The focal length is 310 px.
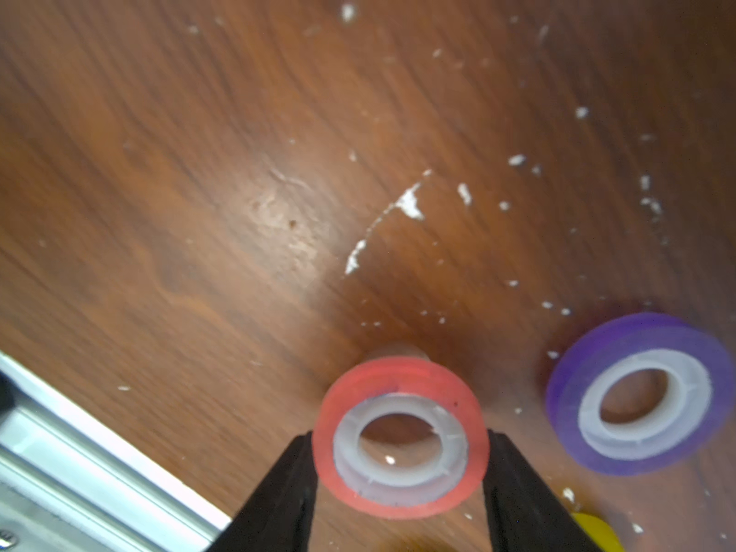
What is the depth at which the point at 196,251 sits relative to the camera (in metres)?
0.093

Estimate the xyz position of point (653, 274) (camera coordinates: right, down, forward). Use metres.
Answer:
(0.087, 0.000, 0.089)

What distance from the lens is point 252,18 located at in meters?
0.075

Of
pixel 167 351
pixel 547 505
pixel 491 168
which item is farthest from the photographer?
pixel 167 351

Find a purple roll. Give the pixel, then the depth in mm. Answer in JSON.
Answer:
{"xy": [639, 397], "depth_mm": 103}

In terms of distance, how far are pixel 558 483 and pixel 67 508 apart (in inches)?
7.60

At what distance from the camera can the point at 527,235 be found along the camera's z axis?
0.286 ft

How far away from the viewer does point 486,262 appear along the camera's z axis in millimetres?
90

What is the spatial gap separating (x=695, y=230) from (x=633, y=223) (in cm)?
1.9

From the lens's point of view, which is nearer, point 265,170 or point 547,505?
point 547,505

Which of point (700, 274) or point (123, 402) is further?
point (123, 402)

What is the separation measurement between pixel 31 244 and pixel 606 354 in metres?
0.172

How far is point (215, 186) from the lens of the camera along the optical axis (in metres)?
0.087

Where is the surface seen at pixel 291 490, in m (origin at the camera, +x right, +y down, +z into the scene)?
(-0.017, 0.046, 0.072)

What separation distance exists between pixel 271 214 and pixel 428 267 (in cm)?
4.8

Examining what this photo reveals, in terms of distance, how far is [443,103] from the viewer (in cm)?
7.8

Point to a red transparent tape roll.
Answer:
(402, 375)

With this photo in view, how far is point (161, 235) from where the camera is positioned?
92 millimetres

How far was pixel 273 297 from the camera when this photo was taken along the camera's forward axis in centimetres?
9.6
